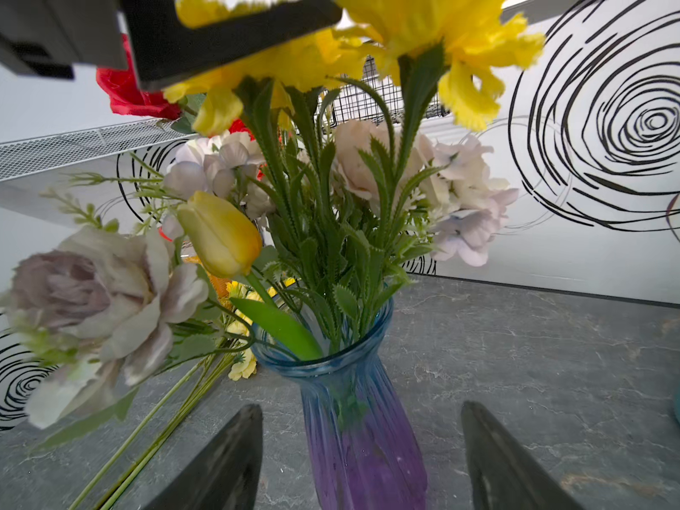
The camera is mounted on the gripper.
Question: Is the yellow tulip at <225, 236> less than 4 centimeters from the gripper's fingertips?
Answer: No

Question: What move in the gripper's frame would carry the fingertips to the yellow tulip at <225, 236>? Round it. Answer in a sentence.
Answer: Measured from the fingertips in the end effector's frame, the yellow tulip at <225, 236> lies 7 centimeters to the left, 3 centimeters up and 7 centimeters forward.

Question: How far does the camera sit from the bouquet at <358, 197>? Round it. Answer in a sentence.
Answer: It's 15 centimeters away.

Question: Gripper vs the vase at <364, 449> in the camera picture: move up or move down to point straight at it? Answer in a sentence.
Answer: The gripper should go down.

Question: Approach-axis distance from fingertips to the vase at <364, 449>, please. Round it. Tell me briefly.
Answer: About 7 centimeters, forward only.

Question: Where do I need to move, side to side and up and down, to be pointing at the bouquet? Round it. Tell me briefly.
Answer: Just 0 centimeters to the left and 5 centimeters up.

